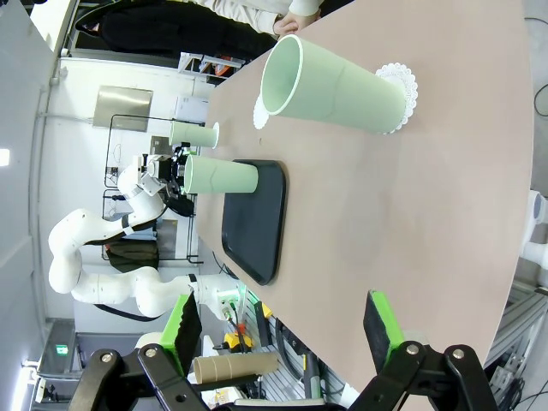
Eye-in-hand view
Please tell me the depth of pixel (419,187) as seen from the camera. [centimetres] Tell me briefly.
Along the camera's viewing axis, pixel (419,187) is 32.6 centimetres out.
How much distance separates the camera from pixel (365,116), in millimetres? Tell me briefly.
The estimated depth of pixel (365,116) from the camera is 326 millimetres.
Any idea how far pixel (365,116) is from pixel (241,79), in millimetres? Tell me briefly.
The straight-line distance between pixel (365,116) and pixel (241,79) is 638 millimetres.
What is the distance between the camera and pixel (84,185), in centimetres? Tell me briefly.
From the viewpoint of this photo, pixel (84,185) is 365.8 centimetres away.
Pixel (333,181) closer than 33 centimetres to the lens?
No
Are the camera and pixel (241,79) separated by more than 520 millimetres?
Yes
